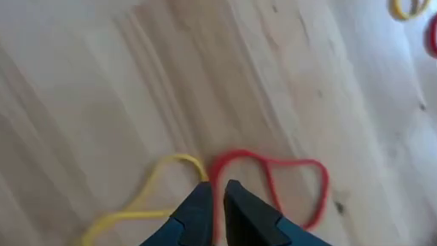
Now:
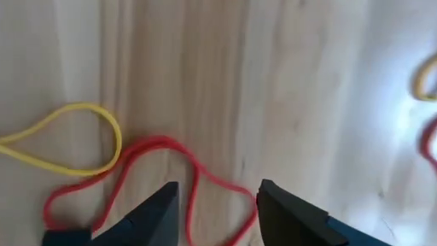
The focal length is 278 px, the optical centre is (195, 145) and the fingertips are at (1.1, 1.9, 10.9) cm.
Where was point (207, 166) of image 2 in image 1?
[271, 156]
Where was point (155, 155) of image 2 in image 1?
[230, 166]
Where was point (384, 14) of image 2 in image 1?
out of view
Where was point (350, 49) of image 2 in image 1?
[327, 16]
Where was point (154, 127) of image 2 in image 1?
[220, 144]
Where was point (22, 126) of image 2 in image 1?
[135, 192]
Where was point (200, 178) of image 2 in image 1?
[270, 168]
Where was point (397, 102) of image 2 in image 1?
[389, 30]
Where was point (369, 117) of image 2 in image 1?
[373, 53]
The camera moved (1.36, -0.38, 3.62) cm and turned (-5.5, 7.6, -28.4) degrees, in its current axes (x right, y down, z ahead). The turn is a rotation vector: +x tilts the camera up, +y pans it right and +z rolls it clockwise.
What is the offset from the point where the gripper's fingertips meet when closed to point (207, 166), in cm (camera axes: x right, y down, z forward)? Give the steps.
Same point in image 1: (271, 156)
Lens distortion: small
Without the rotation = (271, 156) rotated by (5.5, -7.6, 28.4) degrees = (226, 155)
Shift in x = 226 - 207 = 19 px
Pixels from centre = 226 - 195 = 31 px
Depth = (focal length * move right - pixels from centre * move ahead) / shift = (278 * 1.36 - 31 * 3.62) / 19 = (378.08 - 112.22) / 19 = 265.86 / 19 = 14.0 cm
Right of the camera = (x - centre x) * depth / focal length = (207 - 195) * 14.0 / 278 = 0.6 cm
Down from the camera = (y - centre y) * depth / focal length = (166 - 145) * 14.0 / 278 = 1.1 cm
Offset = (right, down, depth) - fingertips = (0.6, 1.1, 14.0) - (1.1, 1.9, 10.9) = (-0.5, -0.8, 3.1) cm
Would closing now pinch that exact spot? no
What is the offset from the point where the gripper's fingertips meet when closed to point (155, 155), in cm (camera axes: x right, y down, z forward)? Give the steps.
Same point in image 1: (230, 166)
Lens distortion: small
Without the rotation = (230, 166) rotated by (5.5, -7.6, 28.4) degrees = (187, 145)
Shift in x = 187 - 155 = 32 px
Pixels from centre = 187 - 195 = -8 px
Depth = (focal length * move right - pixels from centre * move ahead) / shift = (278 * 1.36 - (-8) * 3.62) / 32 = (378.08 - (-28.96)) / 32 = 407.04 / 32 = 12.7 cm
Right of the camera = (x - centre x) * depth / focal length = (155 - 195) * 12.7 / 278 = -1.8 cm
Down from the camera = (y - centre y) * depth / focal length = (155 - 145) * 12.7 / 278 = 0.5 cm
Offset = (right, down, depth) - fingertips = (-1.8, 0.5, 12.7) - (1.1, 1.9, 10.9) = (-2.9, -1.4, 1.8) cm
Would closing now pinch that exact spot? no
